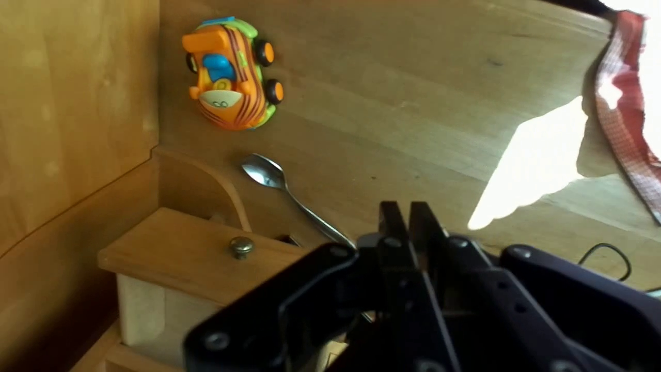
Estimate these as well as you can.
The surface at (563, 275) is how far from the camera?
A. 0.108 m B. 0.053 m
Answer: A
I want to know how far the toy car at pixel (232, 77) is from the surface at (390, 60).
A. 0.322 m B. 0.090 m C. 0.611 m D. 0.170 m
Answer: D
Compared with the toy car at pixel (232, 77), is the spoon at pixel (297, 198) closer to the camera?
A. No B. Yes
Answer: A
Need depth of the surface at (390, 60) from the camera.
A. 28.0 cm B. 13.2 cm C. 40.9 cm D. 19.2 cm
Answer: C
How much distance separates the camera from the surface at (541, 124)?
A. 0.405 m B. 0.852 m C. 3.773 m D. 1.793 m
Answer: A
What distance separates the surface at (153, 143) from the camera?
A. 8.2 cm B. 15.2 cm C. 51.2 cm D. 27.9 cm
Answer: C
